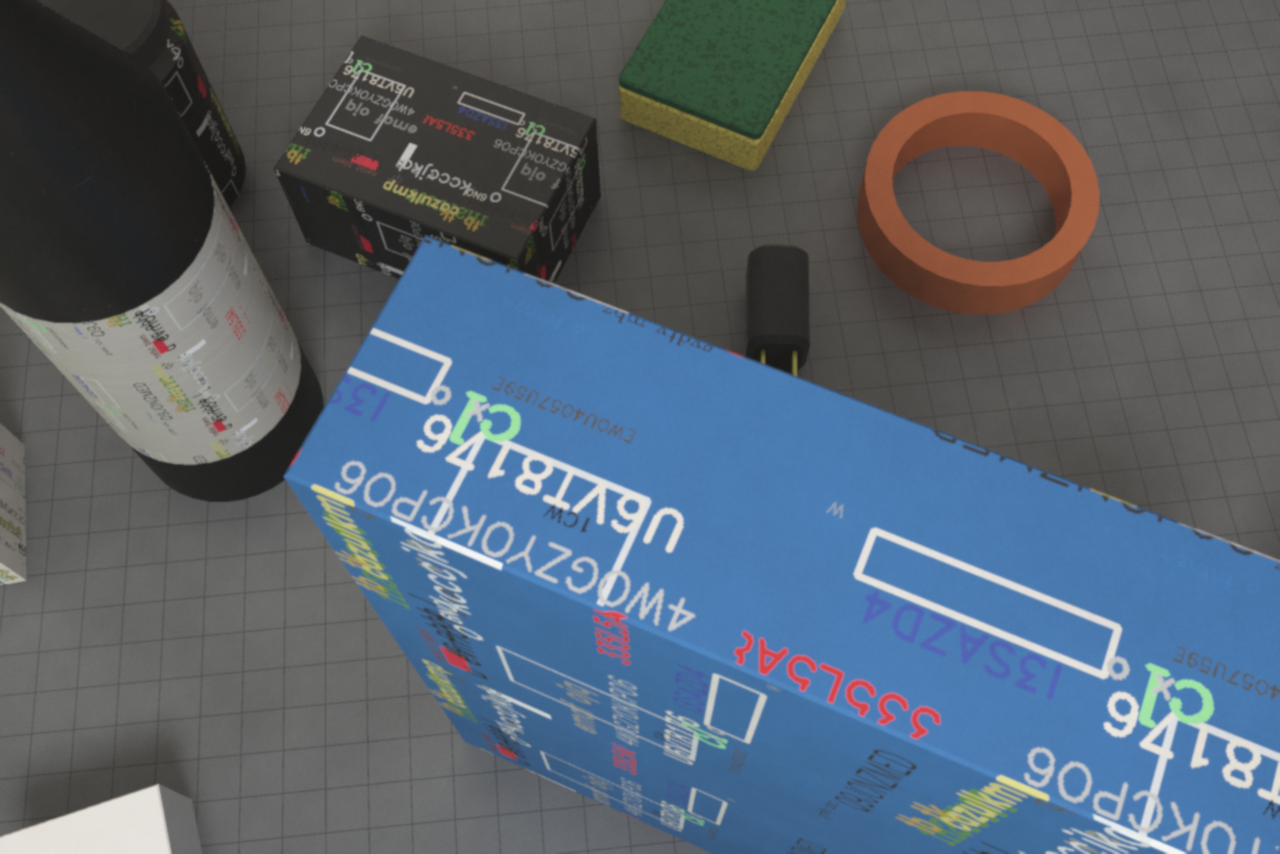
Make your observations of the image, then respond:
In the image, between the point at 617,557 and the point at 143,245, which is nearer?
the point at 617,557

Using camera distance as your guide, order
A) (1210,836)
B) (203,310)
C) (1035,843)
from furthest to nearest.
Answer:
(203,310), (1035,843), (1210,836)

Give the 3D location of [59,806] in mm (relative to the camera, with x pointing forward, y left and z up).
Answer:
(480, 212, -139)

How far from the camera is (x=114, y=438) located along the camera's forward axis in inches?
21.27

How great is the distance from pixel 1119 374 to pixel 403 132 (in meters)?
0.31

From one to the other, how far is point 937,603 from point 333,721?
317 mm

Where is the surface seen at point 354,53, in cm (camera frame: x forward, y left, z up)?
(54.8, 11.9, 15.6)

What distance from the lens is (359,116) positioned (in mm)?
535

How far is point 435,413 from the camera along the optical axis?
25.1 centimetres

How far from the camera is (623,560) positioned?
0.24m

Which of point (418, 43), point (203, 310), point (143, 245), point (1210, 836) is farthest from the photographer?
point (418, 43)

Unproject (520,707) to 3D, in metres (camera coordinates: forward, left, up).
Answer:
(0.366, 0.033, -0.078)

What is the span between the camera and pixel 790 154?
23.43 inches

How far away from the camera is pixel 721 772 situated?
32.5cm

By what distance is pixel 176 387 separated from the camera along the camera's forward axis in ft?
1.44

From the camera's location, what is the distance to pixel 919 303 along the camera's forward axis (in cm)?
56.3

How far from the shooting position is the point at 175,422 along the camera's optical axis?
0.46 meters

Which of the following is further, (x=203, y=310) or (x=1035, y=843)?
(x=203, y=310)

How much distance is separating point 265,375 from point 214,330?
4.6 centimetres

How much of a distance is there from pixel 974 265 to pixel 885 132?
0.07 m

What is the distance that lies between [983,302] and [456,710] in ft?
0.92

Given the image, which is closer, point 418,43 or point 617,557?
point 617,557

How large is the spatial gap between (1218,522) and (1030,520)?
0.32m
